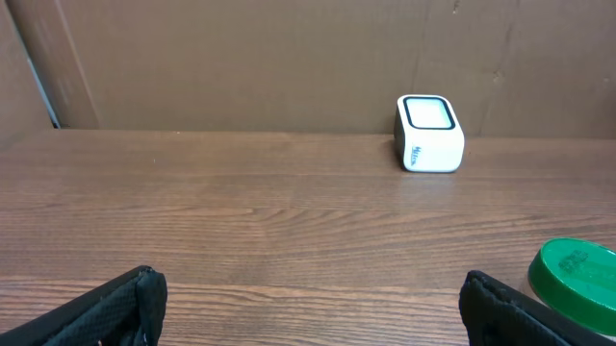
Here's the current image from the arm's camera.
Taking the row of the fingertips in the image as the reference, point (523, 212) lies above it.
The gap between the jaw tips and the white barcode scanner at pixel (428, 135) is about 16.9 inches.
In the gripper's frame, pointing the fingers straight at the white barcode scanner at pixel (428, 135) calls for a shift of 7.1 inches to the right and 3.2 inches down.
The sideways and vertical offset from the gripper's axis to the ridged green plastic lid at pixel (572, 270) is 7.2 inches to the right and 3.2 inches down.
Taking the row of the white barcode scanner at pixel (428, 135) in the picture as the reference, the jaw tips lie below it.
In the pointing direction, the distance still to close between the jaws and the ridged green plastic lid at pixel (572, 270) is 3.6 inches.
